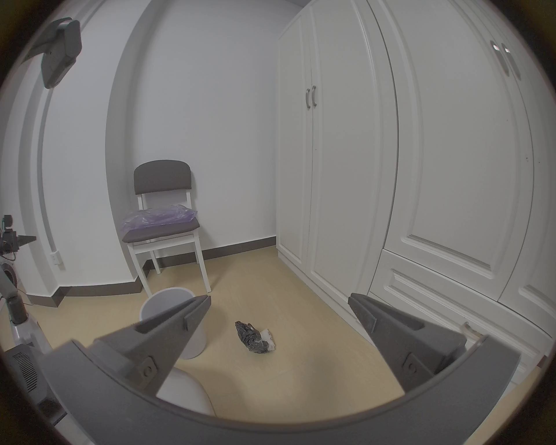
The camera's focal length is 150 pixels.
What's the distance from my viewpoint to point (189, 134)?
34.0 in
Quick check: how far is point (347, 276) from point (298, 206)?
17.8 in
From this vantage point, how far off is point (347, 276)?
23.2 in
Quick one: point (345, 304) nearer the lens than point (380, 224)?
no
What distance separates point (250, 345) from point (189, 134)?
49.3 in
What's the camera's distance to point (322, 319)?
25.6 in
